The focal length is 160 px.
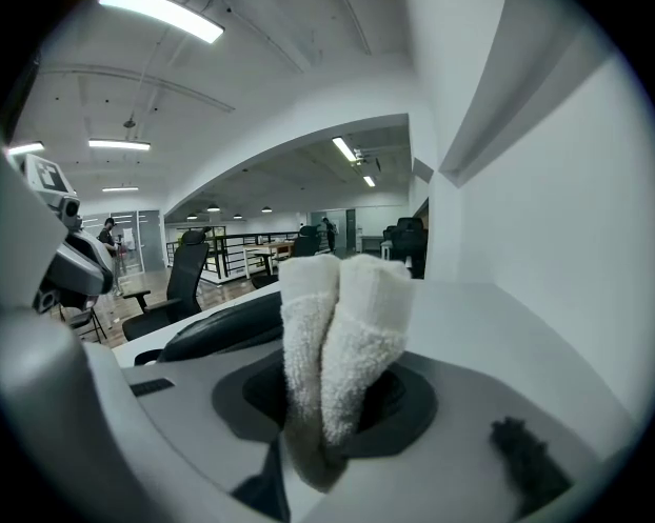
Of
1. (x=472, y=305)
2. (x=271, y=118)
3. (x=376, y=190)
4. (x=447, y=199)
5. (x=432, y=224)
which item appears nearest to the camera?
(x=472, y=305)

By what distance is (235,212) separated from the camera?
5.645 meters

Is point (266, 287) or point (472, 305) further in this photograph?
point (266, 287)

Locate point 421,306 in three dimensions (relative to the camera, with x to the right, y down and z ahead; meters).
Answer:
(0.280, 0.135, 0.422)

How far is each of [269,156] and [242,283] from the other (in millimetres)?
2493

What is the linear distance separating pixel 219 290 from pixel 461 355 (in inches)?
134.68

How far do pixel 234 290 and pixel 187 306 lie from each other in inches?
74.46

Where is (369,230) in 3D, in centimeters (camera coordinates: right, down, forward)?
(144.5, -106.3, 536.9)

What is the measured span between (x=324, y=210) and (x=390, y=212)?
2240 millimetres

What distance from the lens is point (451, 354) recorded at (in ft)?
0.745

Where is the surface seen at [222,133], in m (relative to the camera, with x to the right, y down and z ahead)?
(-2.027, -2.485, 2.247)

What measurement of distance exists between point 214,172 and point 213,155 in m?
0.415

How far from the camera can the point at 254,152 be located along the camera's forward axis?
1.952 metres

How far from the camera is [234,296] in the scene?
8.181ft

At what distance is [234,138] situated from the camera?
2.127 m

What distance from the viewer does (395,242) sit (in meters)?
2.050

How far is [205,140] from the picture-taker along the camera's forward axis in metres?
2.508

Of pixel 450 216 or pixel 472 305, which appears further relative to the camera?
pixel 450 216

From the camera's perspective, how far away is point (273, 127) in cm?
175.7

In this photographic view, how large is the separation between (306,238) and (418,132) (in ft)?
5.448

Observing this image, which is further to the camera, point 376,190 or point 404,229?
point 376,190

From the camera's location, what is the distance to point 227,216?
5.718 metres

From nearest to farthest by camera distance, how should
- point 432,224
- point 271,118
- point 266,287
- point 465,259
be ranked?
point 266,287 → point 465,259 → point 432,224 → point 271,118
